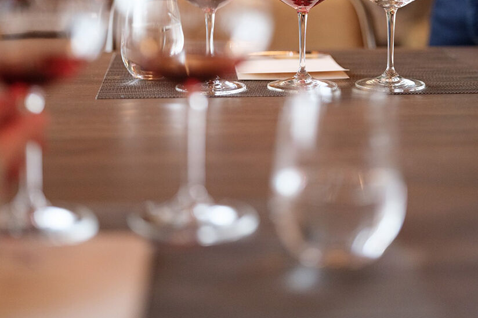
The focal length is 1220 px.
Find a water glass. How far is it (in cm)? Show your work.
Position in the image: (337, 179)
Edge pixels: (337, 96), (337, 267)
Size in the image = 267 − 96 = 171 px
Physical size ≈ 11.6 cm
Distance from the camera = focal length × physical size / size in the image = 1220 × 11.6 / 171 = 82.8 cm
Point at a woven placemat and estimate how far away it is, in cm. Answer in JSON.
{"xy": [355, 61], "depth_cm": 148.0}
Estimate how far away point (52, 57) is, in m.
0.91
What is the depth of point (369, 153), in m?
0.81
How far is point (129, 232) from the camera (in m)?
0.89
